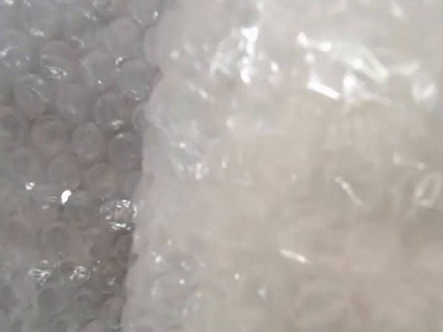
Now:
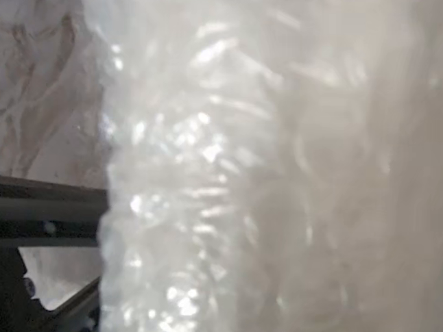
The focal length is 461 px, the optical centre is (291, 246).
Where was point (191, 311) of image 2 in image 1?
moved
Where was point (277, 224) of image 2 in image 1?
moved
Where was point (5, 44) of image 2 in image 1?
out of view
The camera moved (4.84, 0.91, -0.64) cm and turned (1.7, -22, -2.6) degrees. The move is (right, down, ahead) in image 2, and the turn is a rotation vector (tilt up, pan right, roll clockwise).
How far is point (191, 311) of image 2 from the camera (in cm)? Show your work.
In image 1: it moved, so can't triangulate
Depth: about 7.4 cm
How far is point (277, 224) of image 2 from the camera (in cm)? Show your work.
In image 1: it moved, so can't triangulate
Depth: about 6.8 cm
